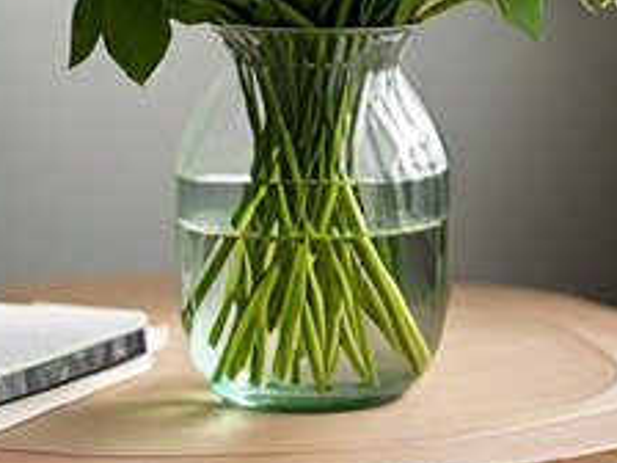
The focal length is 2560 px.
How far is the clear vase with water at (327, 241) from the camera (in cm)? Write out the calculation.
Endpoints: (310, 31), (310, 410)
Real size ≈ 21.8 cm
Size in pixels = 410 - 31 = 379 px
Depth = focal length * real size / size in pixels = 2560 * 21.8 / 379 = 147.3 cm
